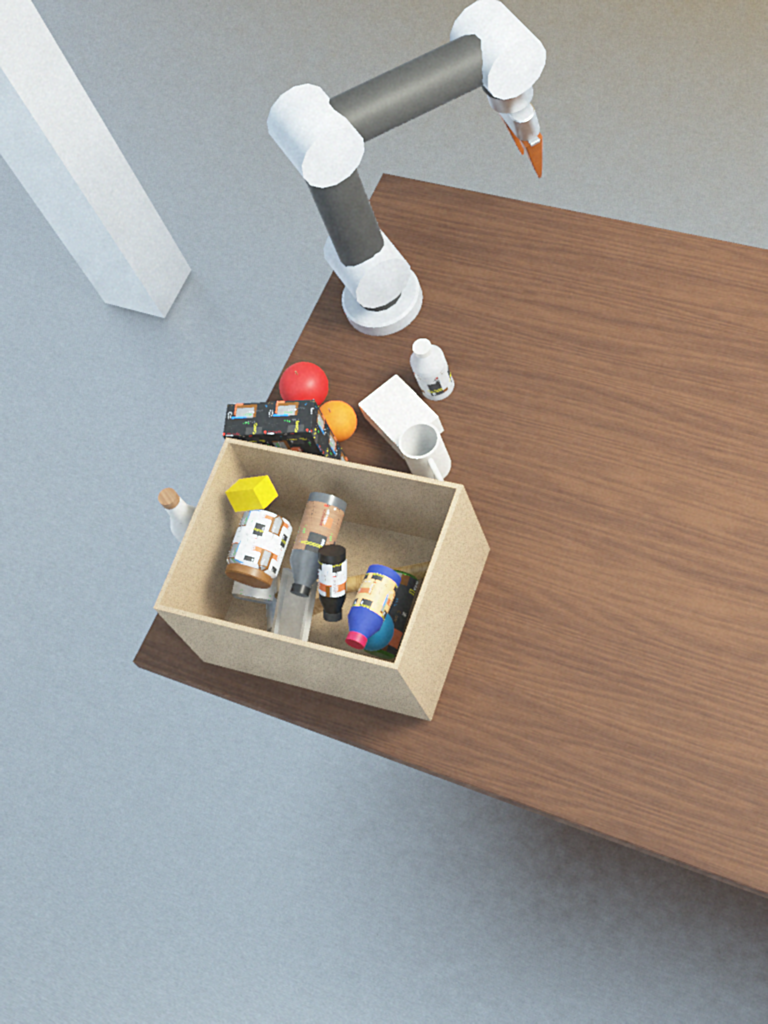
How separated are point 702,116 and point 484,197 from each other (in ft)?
4.132

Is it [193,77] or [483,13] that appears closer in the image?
[483,13]

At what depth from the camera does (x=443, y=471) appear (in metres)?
2.492

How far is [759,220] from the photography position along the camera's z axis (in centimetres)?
359.1

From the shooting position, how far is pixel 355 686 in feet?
7.491

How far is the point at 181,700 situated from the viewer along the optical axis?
3.384m

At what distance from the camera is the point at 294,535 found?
2.522 metres

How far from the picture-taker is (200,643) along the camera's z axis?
2363mm

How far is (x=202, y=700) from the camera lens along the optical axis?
337.2 cm

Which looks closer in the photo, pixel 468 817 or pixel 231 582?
pixel 231 582

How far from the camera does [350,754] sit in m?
3.227

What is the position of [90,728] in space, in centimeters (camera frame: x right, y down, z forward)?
(-66.2, 48.9, 340.8)

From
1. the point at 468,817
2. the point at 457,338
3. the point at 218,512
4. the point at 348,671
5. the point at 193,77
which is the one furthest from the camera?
the point at 193,77

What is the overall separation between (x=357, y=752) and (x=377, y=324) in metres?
1.026

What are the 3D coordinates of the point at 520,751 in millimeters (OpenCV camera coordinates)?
(204, 358, 2259)

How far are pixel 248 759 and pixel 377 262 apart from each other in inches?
49.32

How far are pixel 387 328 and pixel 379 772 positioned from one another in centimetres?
103.0
